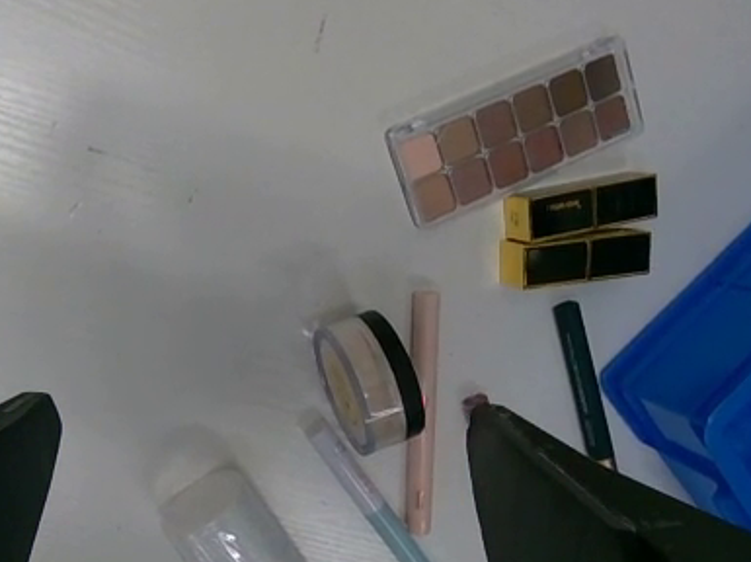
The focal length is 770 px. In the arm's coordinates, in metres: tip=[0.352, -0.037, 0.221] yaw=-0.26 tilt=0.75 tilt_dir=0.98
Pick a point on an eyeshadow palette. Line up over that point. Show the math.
Eyeshadow palette: pixel (486, 145)
Where the gripper would land: (144, 283)
Error right in the picture ≈ 0.164 m
Error up in the picture ≈ 0.063 m
Picture right, in the arm's axes = (cos(yaw), sin(yaw)) = (cos(-0.26), sin(-0.26)) = (0.966, -0.257)
Picture up, in the arm's axes = (-sin(yaw), cos(yaw)) = (0.257, 0.966)
Move = error right × picture right + error up × picture up = 0.164 × (0.966, -0.257) + 0.063 × (0.257, 0.966) = (0.175, 0.019) m
Target = tip + move = (0.352, -0.037) + (0.175, 0.019) = (0.527, -0.018) m
Distance to move = √(0.175² + 0.019²) = 0.176 m
Lined up before moving (within 0.02 m)? 0.176 ≥ 0.02, so no
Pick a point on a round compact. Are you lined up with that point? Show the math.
Round compact: pixel (369, 375)
Where the gripper would land: (144, 283)
Error right in the picture ≈ 0.088 m
Error up in the picture ≈ -0.036 m
Picture right, in the arm's axes = (cos(yaw), sin(yaw)) = (cos(-0.26), sin(-0.26)) = (0.966, -0.257)
Picture up, in the arm's axes = (-sin(yaw), cos(yaw)) = (0.257, 0.966)
Move = error right × picture right + error up × picture up = 0.088 × (0.966, -0.257) + (-0.036) × (0.257, 0.966) = (0.076, -0.057) m
Target = tip + move = (0.352, -0.037) + (0.076, -0.057) = (0.428, -0.094) m
Distance to move = √(0.076² + (-0.057)²) = 0.095 m
Lined up (within 0.02 m)? 0.095 ≥ 0.02, so no
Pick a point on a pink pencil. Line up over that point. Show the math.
Pink pencil: pixel (426, 303)
Where the gripper would land: (144, 283)
Error right in the picture ≈ 0.137 m
Error up in the picture ≈ -0.013 m
Picture right, in the arm's axes = (cos(yaw), sin(yaw)) = (cos(-0.26), sin(-0.26)) = (0.966, -0.257)
Picture up, in the arm's axes = (-sin(yaw), cos(yaw)) = (0.257, 0.966)
Move = error right × picture right + error up × picture up = 0.137 × (0.966, -0.257) + (-0.013) × (0.257, 0.966) = (0.129, -0.048) m
Target = tip + move = (0.352, -0.037) + (0.129, -0.048) = (0.481, -0.085) m
Distance to move = √(0.129² + (-0.048)²) = 0.138 m
Lined up before moving (within 0.02 m)? 0.138 ≥ 0.02, so no
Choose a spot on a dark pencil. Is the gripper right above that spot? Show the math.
Dark pencil: pixel (576, 356)
Where the gripper would land: (144, 283)
Error right in the picture ≈ 0.226 m
Error up in the picture ≈ -0.044 m
Picture right, in the arm's axes = (cos(yaw), sin(yaw)) = (cos(-0.26), sin(-0.26)) = (0.966, -0.257)
Picture up, in the arm's axes = (-sin(yaw), cos(yaw)) = (0.257, 0.966)
Move = error right × picture right + error up × picture up = 0.226 × (0.966, -0.257) + (-0.044) × (0.257, 0.966) = (0.207, -0.101) m
Target = tip + move = (0.352, -0.037) + (0.207, -0.101) = (0.559, -0.138) m
Distance to move = √(0.207² + (-0.101)²) = 0.230 m
Lined up (within 0.02 m)? 0.230 ≥ 0.02, so no
